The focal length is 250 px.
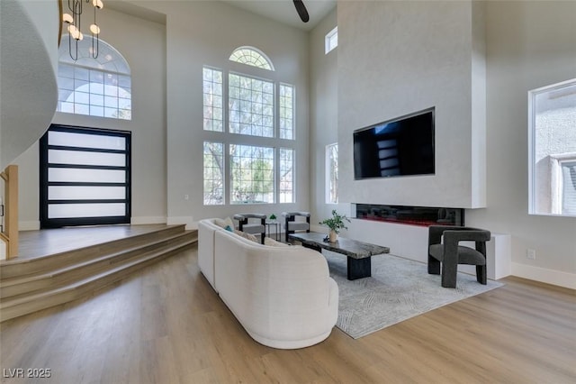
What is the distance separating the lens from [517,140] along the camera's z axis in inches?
142

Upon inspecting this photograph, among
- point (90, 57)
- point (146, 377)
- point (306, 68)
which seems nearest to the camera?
point (146, 377)

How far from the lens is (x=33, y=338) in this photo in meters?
2.13

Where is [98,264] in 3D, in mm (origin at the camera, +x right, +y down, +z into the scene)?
(-2610, 998, 3502)

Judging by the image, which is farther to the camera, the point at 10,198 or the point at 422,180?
the point at 422,180

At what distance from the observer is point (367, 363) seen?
181cm

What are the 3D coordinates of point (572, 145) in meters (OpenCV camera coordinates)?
(3.59, -0.58, 3.20)

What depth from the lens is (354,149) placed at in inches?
234

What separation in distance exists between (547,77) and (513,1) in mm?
1268

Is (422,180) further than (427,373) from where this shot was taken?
Yes

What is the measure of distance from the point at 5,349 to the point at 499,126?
6.05m

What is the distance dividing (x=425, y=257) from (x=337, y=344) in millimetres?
2999

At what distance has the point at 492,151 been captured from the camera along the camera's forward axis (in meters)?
3.86

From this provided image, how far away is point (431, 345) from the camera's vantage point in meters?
2.02

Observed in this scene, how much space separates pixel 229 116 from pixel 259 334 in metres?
6.33

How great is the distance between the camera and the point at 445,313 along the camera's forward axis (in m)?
2.57

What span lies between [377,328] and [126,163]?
6636 millimetres

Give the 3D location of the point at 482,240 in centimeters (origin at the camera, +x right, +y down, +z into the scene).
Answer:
(245, 61, 320)

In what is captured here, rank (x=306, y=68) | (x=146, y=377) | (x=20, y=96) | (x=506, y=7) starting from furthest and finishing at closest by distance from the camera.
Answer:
(x=306, y=68)
(x=506, y=7)
(x=146, y=377)
(x=20, y=96)

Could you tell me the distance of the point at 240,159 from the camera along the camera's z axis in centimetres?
740

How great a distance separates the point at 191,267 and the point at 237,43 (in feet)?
20.6

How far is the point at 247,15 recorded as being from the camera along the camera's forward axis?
740 centimetres

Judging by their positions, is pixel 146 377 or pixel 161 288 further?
pixel 161 288
